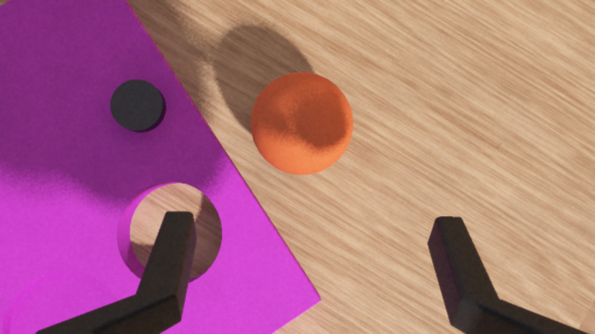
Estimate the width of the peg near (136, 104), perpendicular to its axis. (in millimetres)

20

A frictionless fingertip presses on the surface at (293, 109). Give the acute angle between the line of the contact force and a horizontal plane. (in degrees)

79

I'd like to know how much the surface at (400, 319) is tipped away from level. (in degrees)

0

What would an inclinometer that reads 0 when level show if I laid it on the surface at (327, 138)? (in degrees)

36

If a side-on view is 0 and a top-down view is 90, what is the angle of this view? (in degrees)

86

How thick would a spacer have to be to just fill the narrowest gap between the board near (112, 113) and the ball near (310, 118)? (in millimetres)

12

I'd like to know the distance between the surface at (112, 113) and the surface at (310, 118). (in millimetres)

78

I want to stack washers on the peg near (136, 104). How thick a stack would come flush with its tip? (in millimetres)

6

